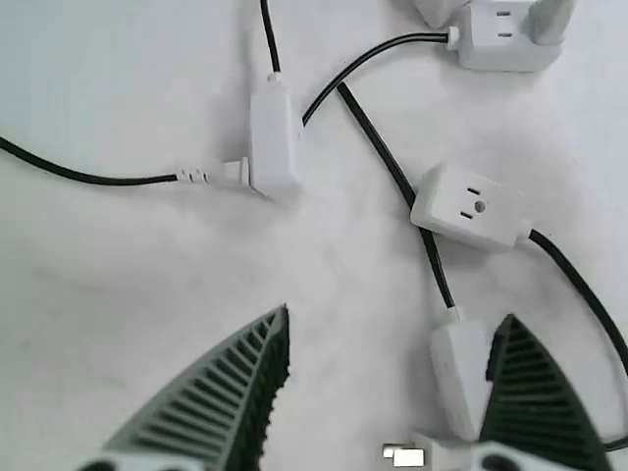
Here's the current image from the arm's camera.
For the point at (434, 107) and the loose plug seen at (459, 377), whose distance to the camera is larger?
It would be the point at (434, 107).
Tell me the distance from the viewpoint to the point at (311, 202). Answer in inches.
Maybe 8.9 in.
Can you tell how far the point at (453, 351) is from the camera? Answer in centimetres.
I'd say 20.1 cm.
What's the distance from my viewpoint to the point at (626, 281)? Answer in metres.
Roughly 0.224 m.
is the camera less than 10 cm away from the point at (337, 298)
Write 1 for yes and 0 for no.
0
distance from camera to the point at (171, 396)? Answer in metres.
About 0.091 m from the camera.
